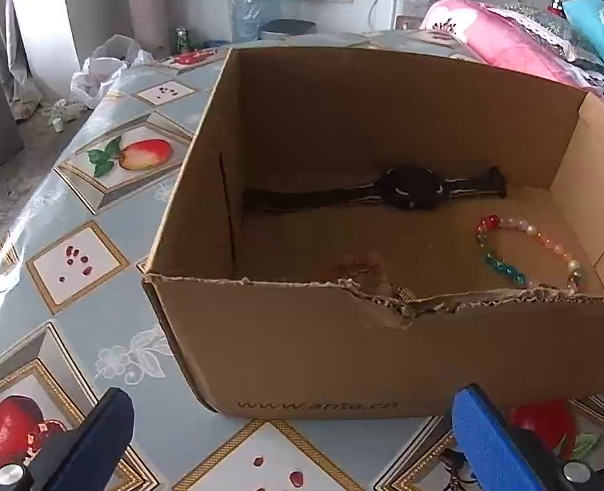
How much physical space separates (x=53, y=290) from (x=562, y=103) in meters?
0.411

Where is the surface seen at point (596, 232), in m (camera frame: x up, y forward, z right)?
(0.016, 0.256, 0.233)

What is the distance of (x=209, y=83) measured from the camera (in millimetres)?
467

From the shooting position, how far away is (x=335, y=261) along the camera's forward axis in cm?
25.2

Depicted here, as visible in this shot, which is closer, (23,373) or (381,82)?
(23,373)

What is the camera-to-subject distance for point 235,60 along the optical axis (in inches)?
9.80

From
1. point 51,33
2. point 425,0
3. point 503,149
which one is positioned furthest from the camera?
point 425,0

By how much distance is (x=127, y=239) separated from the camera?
27.2 centimetres

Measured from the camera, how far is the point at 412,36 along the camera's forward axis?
648 millimetres

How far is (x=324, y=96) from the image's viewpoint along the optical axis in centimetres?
27.7

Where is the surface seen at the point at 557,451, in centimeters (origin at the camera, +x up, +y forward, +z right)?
(-10.7, 16.3, 13.9)

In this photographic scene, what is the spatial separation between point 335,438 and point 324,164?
209 mm

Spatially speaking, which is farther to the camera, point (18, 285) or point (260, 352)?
point (18, 285)

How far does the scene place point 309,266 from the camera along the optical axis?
253mm

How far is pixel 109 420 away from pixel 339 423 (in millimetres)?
128

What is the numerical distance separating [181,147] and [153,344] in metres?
0.214

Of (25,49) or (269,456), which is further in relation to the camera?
(25,49)

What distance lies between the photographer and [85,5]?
136.9 cm

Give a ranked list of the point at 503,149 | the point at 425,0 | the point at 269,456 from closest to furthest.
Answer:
the point at 269,456
the point at 503,149
the point at 425,0

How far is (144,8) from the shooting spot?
1.596 metres

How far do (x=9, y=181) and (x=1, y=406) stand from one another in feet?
4.324

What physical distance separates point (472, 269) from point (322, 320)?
174 millimetres

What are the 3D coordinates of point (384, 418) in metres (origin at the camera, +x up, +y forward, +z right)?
(-0.084, 0.182, 0.041)
